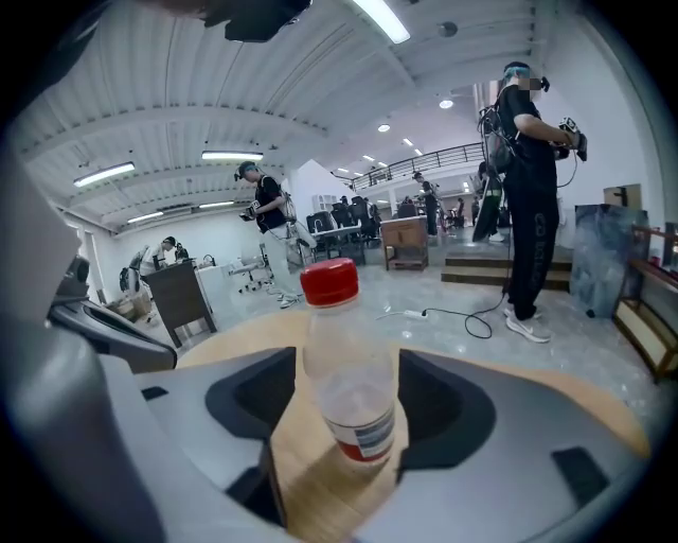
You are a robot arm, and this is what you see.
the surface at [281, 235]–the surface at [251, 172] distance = 0.80 meters
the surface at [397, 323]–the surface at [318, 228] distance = 3.25 meters
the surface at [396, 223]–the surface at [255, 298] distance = 2.31 meters
